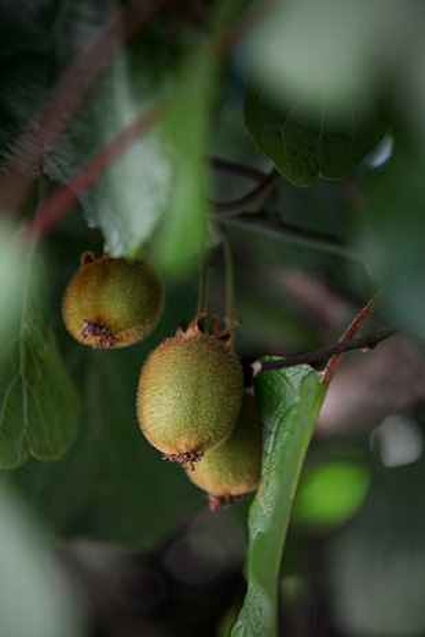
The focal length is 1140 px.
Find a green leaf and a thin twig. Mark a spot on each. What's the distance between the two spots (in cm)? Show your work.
Green leaf: pixel (311, 134), depth ≈ 47.0 cm
Thin twig: pixel (326, 351), depth ≈ 46.4 cm
Offset in the image plane ≈ 8.9 cm
Depth offset = 47.0 - 46.4 = 0.6 cm
Distance = √(offset in the image plane² + depth offset²) = √(8.9² + 0.6²) = 8.9 cm
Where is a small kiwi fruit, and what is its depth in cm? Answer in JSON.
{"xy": [190, 392], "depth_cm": 47.6}
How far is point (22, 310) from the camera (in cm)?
54.9
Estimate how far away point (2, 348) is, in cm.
53.7
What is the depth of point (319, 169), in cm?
48.3
